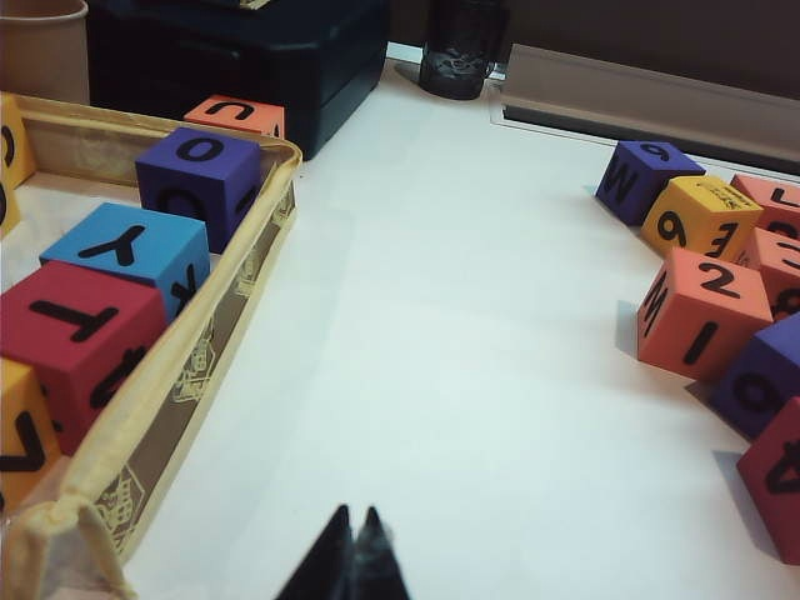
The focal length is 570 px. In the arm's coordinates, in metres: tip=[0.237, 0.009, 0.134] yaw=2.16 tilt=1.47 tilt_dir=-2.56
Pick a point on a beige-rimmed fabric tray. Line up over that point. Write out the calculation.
Beige-rimmed fabric tray: pixel (115, 481)
Spot straight below the gripper: below the picture
Error right in the picture ≈ -0.077 m
Error up in the picture ≈ 0.060 m
Picture right, in the arm's axes = (cos(yaw), sin(yaw)) = (cos(2.16), sin(2.16)) = (-0.556, 0.831)
Picture up, in the arm's axes = (-sin(yaw), cos(yaw)) = (-0.831, -0.556)
Move = error right * picture right + error up * picture up = -0.077 * (-0.556, 0.831) + 0.060 * (-0.831, -0.556) = (-0.007, -0.097) m
New position = tip + move = (0.237, 0.009) + (-0.007, -0.097) = (0.230, -0.088) m
Length of the move = sqrt((-0.007)^2 + (-0.097)^2) = 0.097 m
Lined up before moving (within 0.02 m)? 0.097 >= 0.02, so no
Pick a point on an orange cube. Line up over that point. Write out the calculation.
Orange cube: pixel (779, 196)
Spot straight below the gripper: below the picture
Error right in the picture ≈ 0.286 m
Error up in the picture ≈ 0.337 m
Picture right, in the arm's axes = (cos(yaw), sin(yaw)) = (cos(2.16), sin(2.16)) = (-0.556, 0.831)
Picture up, in the arm's axes = (-sin(yaw), cos(yaw)) = (-0.831, -0.556)
Move = error right * picture right + error up * picture up = 0.286 * (-0.556, 0.831) + 0.337 * (-0.831, -0.556) = (-0.439, 0.050) m
New position = tip + move = (0.237, 0.009) + (-0.439, 0.050) = (-0.202, 0.059) m
Length of the move = sqrt((-0.439)^2 + 0.050^2) = 0.442 m
Lined up before moving (within 0.02 m)? 0.442 >= 0.02, so no
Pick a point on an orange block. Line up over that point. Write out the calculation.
Orange block: pixel (704, 306)
Spot straight below the gripper: below the picture
Error right in the picture ≈ 0.168 m
Error up in the picture ≈ 0.185 m
Picture right, in the arm's axes = (cos(yaw), sin(yaw)) = (cos(2.16), sin(2.16)) = (-0.556, 0.831)
Picture up, in the arm's axes = (-sin(yaw), cos(yaw)) = (-0.831, -0.556)
Move = error right * picture right + error up * picture up = 0.168 * (-0.556, 0.831) + 0.185 * (-0.831, -0.556) = (-0.247, 0.037) m
New position = tip + move = (0.237, 0.009) + (-0.247, 0.037) = (-0.010, 0.046) m
Length of the move = sqrt((-0.247)^2 + 0.037^2) = 0.250 m
Lined up before moving (within 0.02 m)? 0.250 >= 0.02, so no
